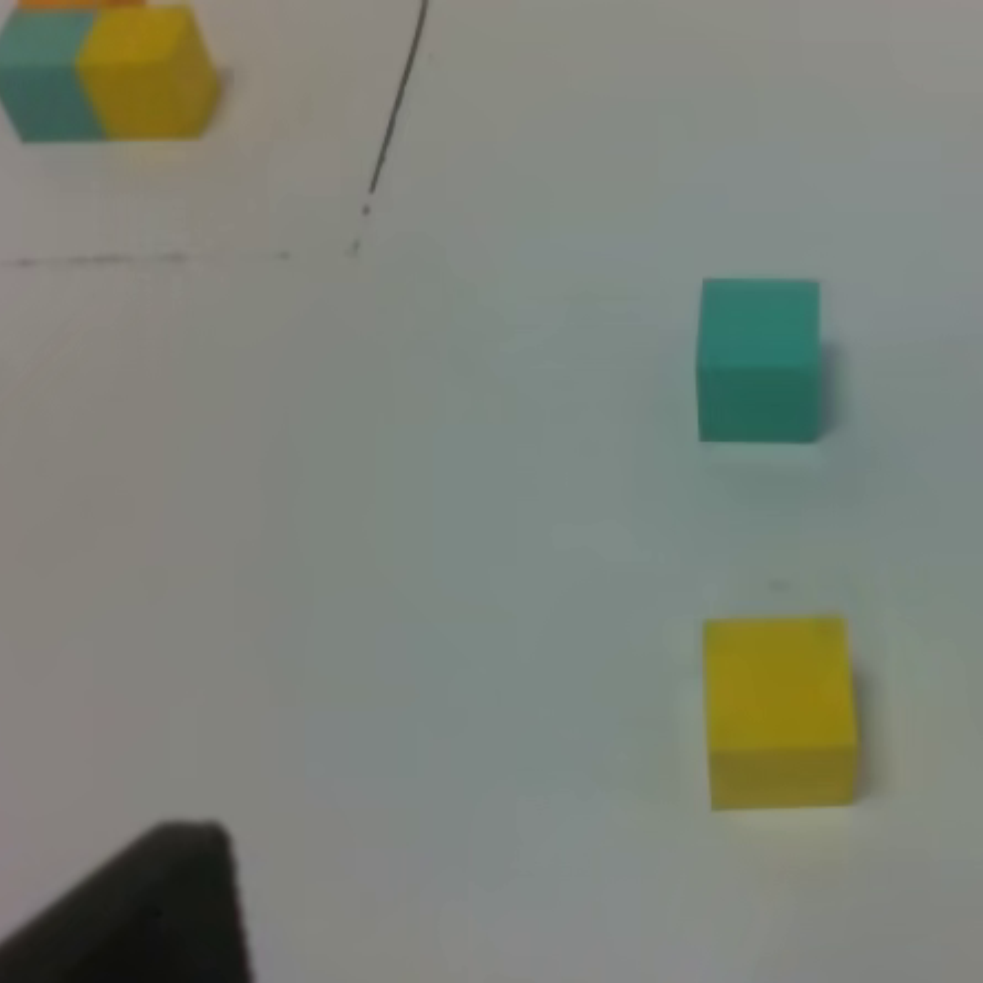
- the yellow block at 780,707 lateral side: right
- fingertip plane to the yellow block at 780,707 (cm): 21.2
